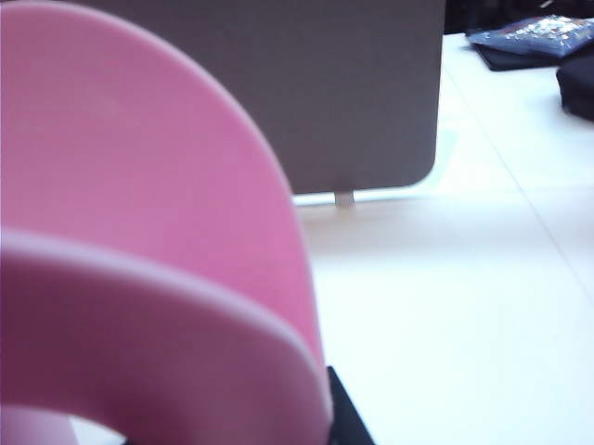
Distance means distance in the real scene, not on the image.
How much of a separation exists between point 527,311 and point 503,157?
10.62 inches

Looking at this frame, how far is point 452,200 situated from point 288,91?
8.90 inches

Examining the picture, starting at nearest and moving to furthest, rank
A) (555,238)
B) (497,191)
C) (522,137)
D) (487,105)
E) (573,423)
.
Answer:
(573,423) < (555,238) < (497,191) < (522,137) < (487,105)

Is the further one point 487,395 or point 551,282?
point 551,282

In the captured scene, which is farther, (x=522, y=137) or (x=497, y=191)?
(x=522, y=137)

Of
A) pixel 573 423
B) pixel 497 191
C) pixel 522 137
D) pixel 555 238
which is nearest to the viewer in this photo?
pixel 573 423

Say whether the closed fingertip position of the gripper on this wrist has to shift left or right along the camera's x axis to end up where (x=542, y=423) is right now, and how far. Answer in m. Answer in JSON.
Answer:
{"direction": "right", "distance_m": 0.164}

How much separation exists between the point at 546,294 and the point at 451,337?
9.6 cm

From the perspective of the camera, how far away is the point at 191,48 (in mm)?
403

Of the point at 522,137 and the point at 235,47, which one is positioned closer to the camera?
the point at 235,47

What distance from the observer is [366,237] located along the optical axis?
0.455 metres

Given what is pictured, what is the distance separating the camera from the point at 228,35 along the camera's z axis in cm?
39.3

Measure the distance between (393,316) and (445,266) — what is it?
0.266 feet

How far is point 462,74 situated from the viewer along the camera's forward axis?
32.19 inches

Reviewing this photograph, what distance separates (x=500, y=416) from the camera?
0.280m

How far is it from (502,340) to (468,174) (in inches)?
10.13

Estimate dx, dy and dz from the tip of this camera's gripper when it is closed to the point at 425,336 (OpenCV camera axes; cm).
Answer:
(10.8, 5.6, 24.6)

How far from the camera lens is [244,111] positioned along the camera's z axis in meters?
0.439

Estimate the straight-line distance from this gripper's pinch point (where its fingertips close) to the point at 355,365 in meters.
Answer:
0.249

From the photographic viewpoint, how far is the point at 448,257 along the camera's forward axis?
1.354 feet

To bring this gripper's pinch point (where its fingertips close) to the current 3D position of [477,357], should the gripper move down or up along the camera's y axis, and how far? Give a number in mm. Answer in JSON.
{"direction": "down", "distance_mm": 65}

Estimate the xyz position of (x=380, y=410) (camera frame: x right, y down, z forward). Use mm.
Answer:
(55, 132, 295)

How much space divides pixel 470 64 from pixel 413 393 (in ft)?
2.491

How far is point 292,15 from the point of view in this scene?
1.245ft

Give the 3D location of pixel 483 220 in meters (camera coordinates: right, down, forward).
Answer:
(0.193, -0.001, 0.451)

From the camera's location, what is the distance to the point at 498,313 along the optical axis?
350mm

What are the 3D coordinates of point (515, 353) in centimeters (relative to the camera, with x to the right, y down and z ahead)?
(15.9, 9.9, 31.7)
